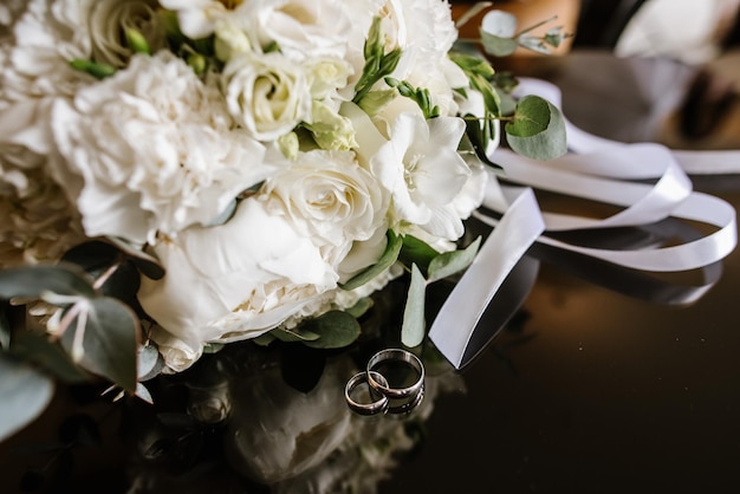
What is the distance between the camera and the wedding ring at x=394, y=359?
0.379 meters
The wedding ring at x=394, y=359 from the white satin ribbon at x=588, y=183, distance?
0.155 meters
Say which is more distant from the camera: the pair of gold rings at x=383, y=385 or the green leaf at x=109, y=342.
The pair of gold rings
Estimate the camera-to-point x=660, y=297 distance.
0.415 meters
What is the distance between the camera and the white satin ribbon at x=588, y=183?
0.483 meters
